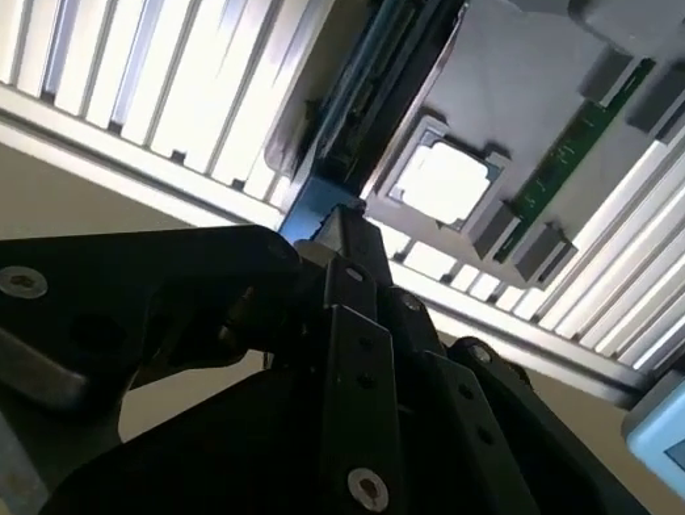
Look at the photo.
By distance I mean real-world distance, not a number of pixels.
Euclidean distance the spot at pixel (482, 126) to the spot at pixel (347, 304): 23.0 cm.
measured depth of the spot at pixel (415, 44): 14.6 cm.
camera depth of the spot at pixel (347, 304): 10.6 cm.
camera depth of the spot at pixel (204, 285): 9.5 cm.
